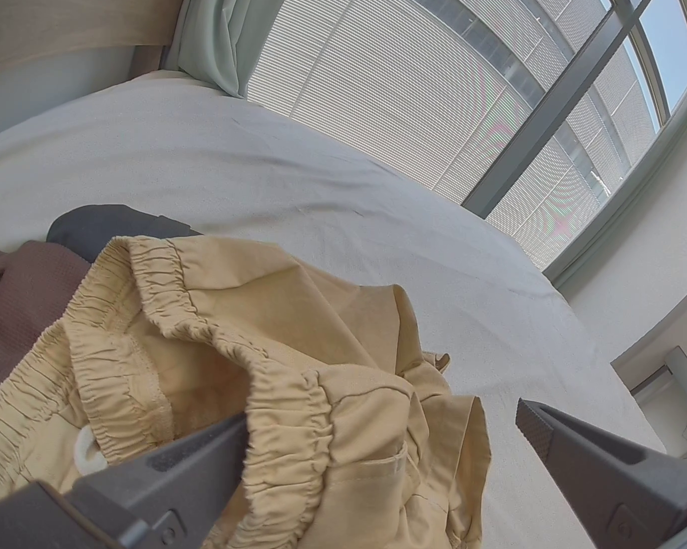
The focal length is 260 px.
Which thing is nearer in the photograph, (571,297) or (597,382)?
(597,382)

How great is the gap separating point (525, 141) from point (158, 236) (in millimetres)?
1555

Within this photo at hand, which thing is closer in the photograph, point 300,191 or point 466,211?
point 300,191

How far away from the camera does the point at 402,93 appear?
959mm

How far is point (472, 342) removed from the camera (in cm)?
36.8

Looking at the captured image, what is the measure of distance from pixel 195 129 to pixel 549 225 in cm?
197.8

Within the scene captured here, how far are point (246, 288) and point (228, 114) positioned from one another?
64.5cm

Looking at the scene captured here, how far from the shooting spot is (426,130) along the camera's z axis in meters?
1.084

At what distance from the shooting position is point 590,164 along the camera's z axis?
44.25 inches

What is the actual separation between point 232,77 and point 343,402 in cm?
102.4

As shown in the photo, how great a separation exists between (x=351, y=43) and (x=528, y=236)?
5.147 feet

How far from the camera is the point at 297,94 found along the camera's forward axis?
36.10 inches

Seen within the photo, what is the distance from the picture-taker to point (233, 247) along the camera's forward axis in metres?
0.182

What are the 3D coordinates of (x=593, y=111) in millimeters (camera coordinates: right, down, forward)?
(1383, -969, 902)

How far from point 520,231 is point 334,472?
72.29 inches

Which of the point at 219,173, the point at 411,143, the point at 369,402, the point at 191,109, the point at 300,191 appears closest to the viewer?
the point at 369,402

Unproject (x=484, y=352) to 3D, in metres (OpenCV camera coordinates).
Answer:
(0.219, 0.125, 0.360)

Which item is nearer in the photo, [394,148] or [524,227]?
[394,148]

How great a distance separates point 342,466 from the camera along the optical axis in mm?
78

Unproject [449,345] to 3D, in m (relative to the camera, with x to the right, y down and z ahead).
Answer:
(0.147, 0.100, 0.337)

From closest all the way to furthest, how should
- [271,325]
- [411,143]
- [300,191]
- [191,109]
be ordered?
1. [271,325]
2. [300,191]
3. [191,109]
4. [411,143]

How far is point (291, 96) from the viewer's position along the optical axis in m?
0.916

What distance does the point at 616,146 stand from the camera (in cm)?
102.9
